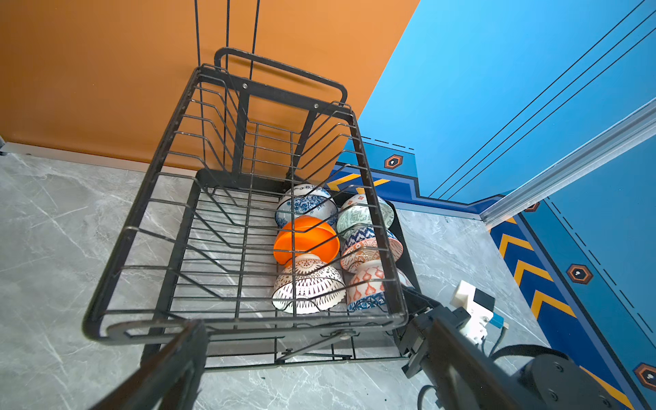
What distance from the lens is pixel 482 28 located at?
1.116ft

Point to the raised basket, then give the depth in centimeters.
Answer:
(277, 91), 30.1 centimeters

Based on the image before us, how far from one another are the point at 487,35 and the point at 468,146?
0.765ft

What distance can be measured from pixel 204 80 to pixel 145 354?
1.030 feet

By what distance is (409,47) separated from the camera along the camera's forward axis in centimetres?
35.0

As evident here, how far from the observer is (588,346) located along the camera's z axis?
539 millimetres

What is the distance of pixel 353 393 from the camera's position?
0.358 m

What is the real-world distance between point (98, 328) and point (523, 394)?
188 mm

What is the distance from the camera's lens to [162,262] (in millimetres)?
369

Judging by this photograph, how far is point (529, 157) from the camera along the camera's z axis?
58.2 centimetres

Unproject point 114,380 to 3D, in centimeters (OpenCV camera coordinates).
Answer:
(-25.2, 20.6, 28.1)

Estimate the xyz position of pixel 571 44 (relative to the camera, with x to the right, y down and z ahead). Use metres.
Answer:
(0.410, -0.236, 0.372)

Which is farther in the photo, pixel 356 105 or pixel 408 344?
pixel 356 105

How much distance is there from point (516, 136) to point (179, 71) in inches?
26.85

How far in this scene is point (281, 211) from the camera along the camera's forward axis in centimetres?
41.7

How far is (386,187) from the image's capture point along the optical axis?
0.623 meters

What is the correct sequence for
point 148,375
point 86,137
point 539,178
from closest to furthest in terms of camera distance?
1. point 148,375
2. point 86,137
3. point 539,178

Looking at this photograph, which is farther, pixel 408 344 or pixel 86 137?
pixel 86 137
